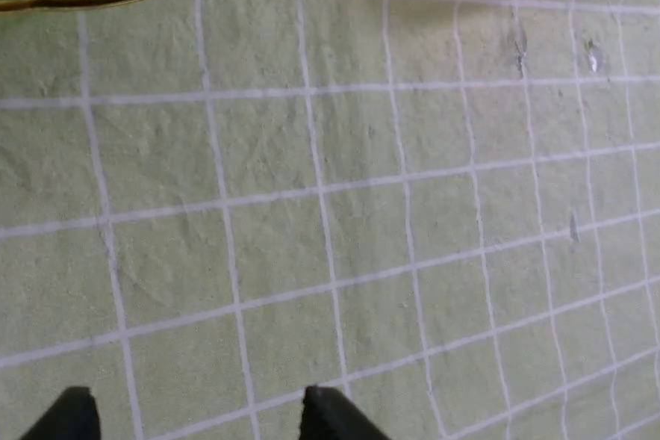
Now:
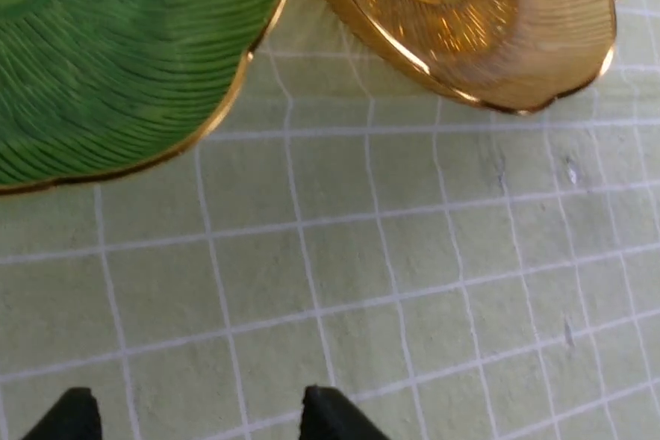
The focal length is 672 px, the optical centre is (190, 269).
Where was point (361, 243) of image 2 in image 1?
[371, 116]
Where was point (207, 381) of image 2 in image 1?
[199, 256]
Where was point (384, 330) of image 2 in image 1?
[388, 213]
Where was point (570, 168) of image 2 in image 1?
[591, 54]
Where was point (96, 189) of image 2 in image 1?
[80, 28]
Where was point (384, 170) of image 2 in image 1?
[401, 36]
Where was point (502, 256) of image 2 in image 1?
[515, 142]
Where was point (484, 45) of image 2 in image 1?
out of view
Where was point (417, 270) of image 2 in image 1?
[427, 151]
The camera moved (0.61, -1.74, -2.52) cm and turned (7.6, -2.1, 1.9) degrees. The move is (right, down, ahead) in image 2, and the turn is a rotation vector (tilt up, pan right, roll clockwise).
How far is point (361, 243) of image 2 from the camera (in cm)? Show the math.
Match in image 1: (371, 116)
Lens distortion: small
Corrected for the turn = (371, 116) rotated by (-7.6, 2.1, -1.9) degrees = (390, 200)
Disparity in y = 200 - 243 = -43 px
Pixels from centre = 200 - 269 = -69 px
Depth = (focal length · move down - pixels from centre · move ahead) / disparity = (672 · (-1.74) - (-69) · (-2.52)) / (-43) = (-1169.28 - 173.88) / (-43) = -1343.16 / (-43) = 31.2 cm
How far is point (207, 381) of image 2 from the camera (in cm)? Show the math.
Match in image 1: (199, 256)
Lens distortion: small
Corrected for the turn = (199, 256) rotated by (-7.6, 2.1, -1.9) degrees = (225, 345)
Disparity in y = 345 - 381 = -36 px
Pixels from centre = 345 - 269 = 76 px
Depth = (focal length · move down - pixels from centre · move ahead) / disparity = (672 · (-1.74) - 76 · (-2.52)) / (-36) = (-1169.28 - (-191.52)) / (-36) = -977.76 / (-36) = 27.2 cm
